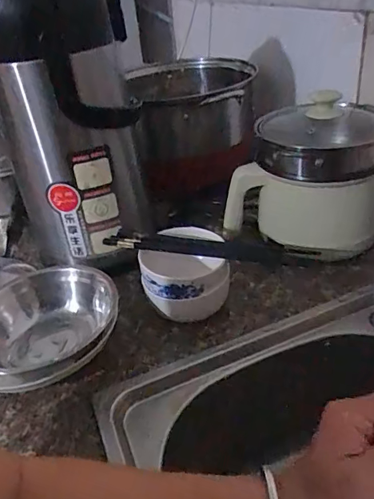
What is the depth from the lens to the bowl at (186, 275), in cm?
52.3
